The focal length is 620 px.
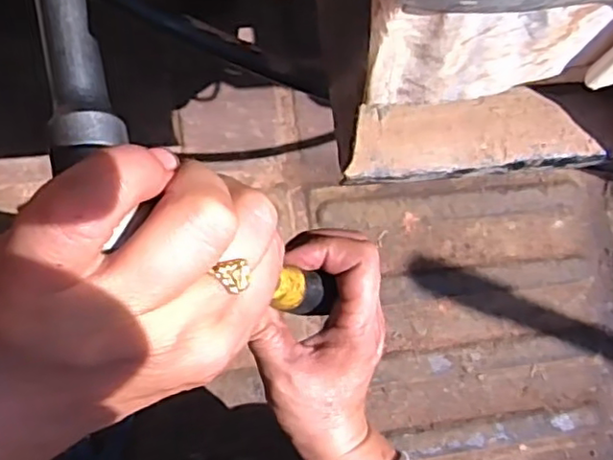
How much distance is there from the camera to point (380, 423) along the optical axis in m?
0.57

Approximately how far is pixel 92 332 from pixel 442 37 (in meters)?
0.12

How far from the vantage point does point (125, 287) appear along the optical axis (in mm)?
156

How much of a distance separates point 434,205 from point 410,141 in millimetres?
389

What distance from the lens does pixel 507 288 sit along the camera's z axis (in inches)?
23.96

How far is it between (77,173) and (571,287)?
1.901 ft

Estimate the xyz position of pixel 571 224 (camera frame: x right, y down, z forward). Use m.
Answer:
(0.272, -0.003, 0.637)

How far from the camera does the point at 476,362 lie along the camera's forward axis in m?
0.59

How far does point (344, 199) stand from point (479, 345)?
19.3cm

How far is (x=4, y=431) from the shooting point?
0.611ft

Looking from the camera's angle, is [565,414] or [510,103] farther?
[565,414]

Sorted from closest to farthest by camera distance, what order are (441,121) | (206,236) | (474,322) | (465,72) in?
(206,236)
(465,72)
(441,121)
(474,322)

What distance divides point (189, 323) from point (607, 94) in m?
0.18

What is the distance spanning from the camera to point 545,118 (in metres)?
0.24

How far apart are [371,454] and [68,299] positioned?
239 mm

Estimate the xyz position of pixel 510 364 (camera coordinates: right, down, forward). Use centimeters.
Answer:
(20.3, 13.5, 59.7)

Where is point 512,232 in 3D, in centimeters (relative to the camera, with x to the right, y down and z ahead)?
(20.8, 0.5, 62.5)

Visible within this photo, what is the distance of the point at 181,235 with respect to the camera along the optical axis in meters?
0.16

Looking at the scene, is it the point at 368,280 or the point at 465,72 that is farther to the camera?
the point at 368,280

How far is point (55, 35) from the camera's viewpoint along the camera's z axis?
0.19 meters

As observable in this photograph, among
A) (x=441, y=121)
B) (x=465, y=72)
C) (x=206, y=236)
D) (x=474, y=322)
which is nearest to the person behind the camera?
(x=206, y=236)

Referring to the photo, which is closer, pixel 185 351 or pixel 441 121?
pixel 185 351

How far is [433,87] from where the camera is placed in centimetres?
18.8
